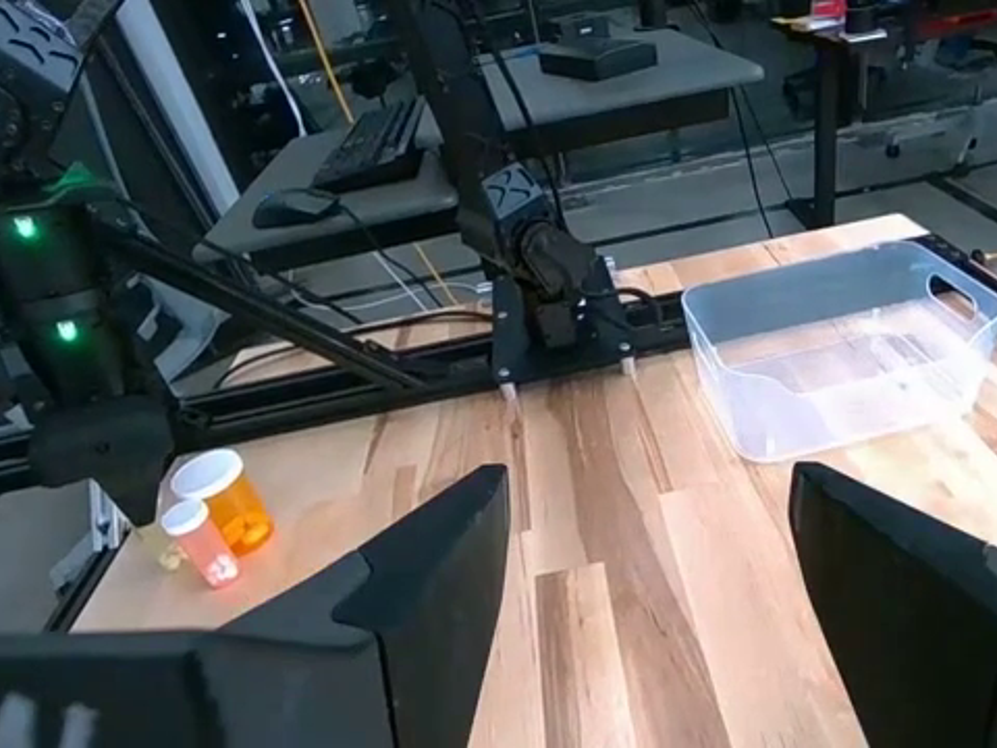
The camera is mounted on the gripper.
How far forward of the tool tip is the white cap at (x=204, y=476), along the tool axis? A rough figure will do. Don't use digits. Twelve inches
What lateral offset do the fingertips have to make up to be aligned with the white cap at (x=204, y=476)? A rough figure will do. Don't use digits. Left: eleven inches
